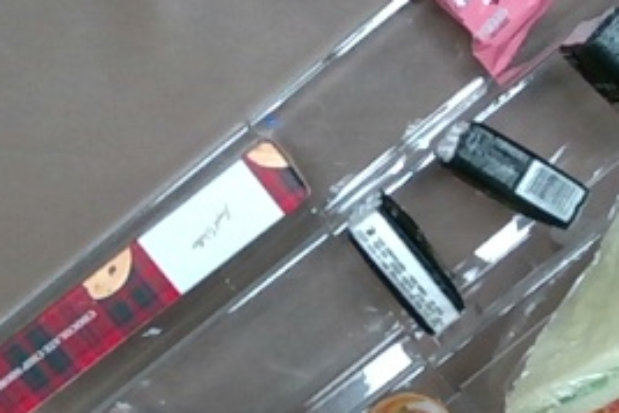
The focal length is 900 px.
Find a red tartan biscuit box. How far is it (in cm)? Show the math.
Location: (260, 186)
Opposite edges: (106, 266), (149, 321)
Size in pixels = sqrt((149 - 106)^2 + (321 - 266)^2) = 70 px
Actual size: about 3.9 cm
Distance = focal length * actual size / size in pixels = 900 * 3.9 / 70 = 50.1 cm
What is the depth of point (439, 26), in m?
0.598
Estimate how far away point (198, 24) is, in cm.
59.7
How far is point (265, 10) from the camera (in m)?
0.597
